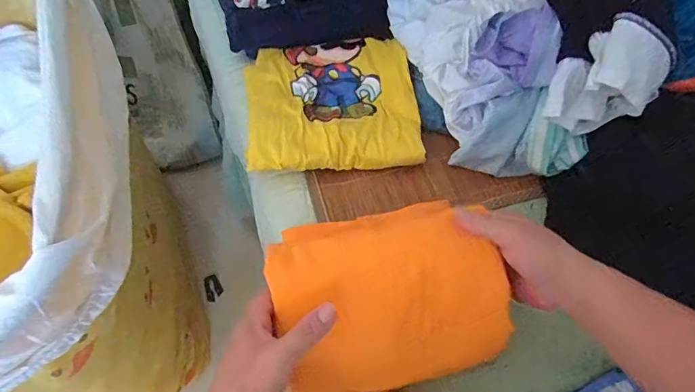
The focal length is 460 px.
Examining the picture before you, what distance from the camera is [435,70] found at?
54.4cm

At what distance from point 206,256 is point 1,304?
0.579 meters

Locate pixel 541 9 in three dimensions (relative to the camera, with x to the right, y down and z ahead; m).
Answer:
(0.203, -0.195, 0.482)

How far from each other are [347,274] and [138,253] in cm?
35.0

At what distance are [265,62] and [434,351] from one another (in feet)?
1.366

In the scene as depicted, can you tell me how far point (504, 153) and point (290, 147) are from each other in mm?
247

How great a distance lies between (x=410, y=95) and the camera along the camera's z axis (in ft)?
1.890

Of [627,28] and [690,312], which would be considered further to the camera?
[627,28]

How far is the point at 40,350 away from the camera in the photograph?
396 millimetres

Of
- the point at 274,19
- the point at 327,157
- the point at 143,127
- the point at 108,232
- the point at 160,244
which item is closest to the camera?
the point at 108,232

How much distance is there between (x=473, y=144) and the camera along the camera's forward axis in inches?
21.09

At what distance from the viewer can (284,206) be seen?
546mm

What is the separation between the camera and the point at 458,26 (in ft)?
1.783

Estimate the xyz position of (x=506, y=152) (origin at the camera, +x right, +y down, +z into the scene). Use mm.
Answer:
(183, -50, 534)

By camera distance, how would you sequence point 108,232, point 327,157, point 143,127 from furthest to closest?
1. point 143,127
2. point 327,157
3. point 108,232

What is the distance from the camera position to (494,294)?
395mm

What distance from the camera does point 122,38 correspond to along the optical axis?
974 mm

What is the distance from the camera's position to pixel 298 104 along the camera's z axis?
0.574 m

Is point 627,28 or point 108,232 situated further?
point 108,232

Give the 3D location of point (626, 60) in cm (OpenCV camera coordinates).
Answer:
(25.3, -12.3, 42.0)

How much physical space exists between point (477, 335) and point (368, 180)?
0.234 meters

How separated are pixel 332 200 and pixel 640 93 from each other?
0.333 m

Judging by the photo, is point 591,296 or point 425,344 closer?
point 591,296
